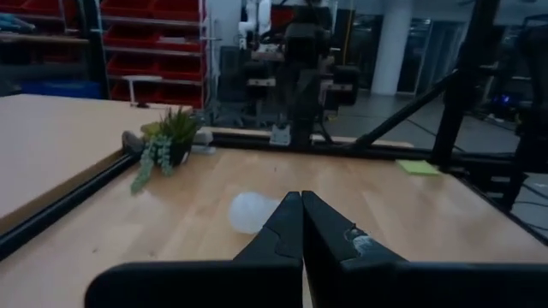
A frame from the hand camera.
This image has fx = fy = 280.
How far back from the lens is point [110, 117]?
Maybe 86.6 centimeters.
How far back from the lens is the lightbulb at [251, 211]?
Maybe 42.3 centimeters.
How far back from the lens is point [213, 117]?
Maybe 348.3 centimeters.
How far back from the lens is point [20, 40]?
Maybe 298.3 centimeters.
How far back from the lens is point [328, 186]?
Maybe 54.4 centimeters.
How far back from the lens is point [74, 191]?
Maybe 42.6 centimeters.
